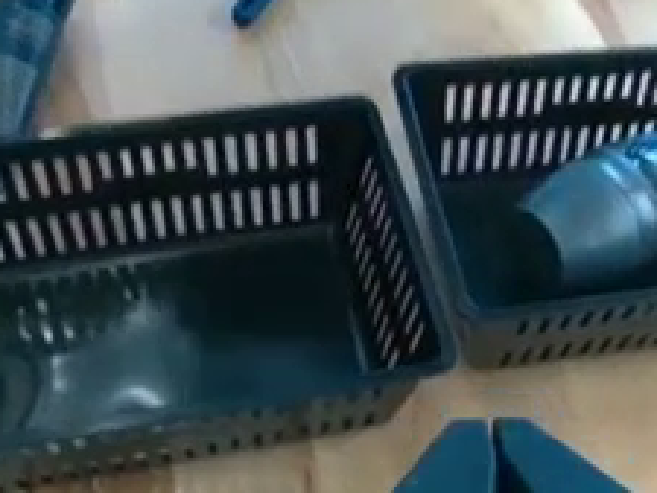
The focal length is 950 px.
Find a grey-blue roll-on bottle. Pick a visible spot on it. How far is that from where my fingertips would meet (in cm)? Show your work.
Where the fingertips would meet: at (505, 452), depth ≈ 10.9 cm
Grey-blue roll-on bottle: at (649, 191), depth ≈ 32.3 cm
Forward = object depth - fingertip depth = 32.3 - 10.9 = 21.4 cm
Right of the fingertips ≈ 7.0 cm
Down from the fingertips ≈ -5.2 cm
Total distance = √(forward² + right² + down²) = √(21.4² + 7.0² + (-5.2)²) = 23.1 cm
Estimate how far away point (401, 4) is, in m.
0.436
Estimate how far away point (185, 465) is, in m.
0.291
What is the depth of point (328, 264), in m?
0.339
